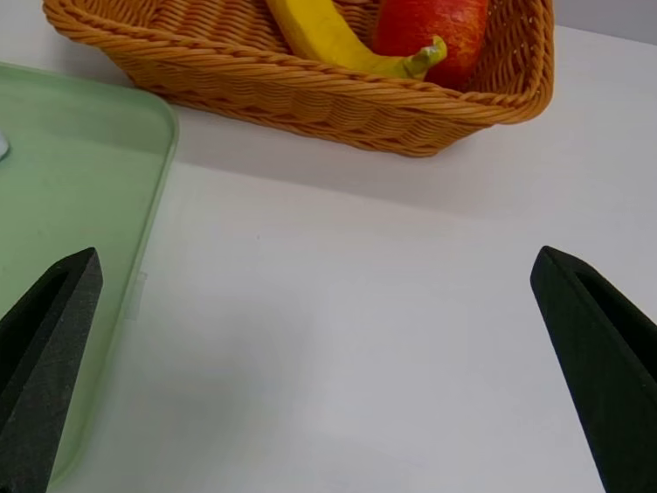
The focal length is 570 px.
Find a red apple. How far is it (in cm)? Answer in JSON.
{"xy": [433, 1], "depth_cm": 33.4}
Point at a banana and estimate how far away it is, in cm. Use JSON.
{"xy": [321, 38], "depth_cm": 37.3}
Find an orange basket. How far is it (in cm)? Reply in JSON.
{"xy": [220, 52], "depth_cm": 30.4}
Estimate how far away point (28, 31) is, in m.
0.411
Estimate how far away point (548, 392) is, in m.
0.332
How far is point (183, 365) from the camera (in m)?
0.321
